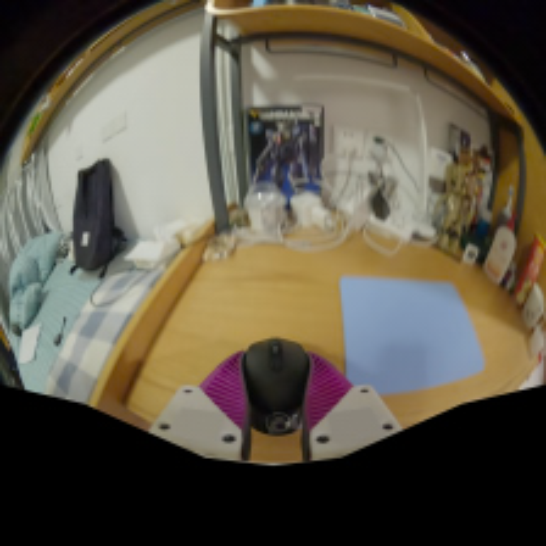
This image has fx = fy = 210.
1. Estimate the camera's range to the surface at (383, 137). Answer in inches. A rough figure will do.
18 in
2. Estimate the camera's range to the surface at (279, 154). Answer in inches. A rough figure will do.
19 in
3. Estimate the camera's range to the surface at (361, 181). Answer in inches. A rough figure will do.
22 in
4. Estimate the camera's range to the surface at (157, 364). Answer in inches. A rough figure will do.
10 in
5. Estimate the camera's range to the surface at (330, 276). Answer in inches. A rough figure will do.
15 in
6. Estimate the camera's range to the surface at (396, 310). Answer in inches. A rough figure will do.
12 in
